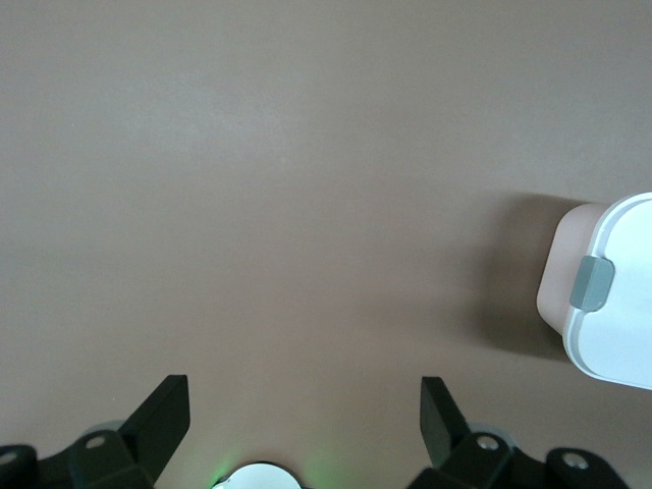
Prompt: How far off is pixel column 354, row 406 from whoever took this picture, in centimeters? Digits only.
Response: 62.2

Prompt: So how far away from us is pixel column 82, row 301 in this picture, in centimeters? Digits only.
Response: 60.9

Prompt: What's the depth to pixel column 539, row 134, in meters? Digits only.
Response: 0.555

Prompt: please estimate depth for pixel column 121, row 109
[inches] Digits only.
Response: 22.3

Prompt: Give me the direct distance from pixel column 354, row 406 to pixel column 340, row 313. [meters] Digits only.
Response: 0.155

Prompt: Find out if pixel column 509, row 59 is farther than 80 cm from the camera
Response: no

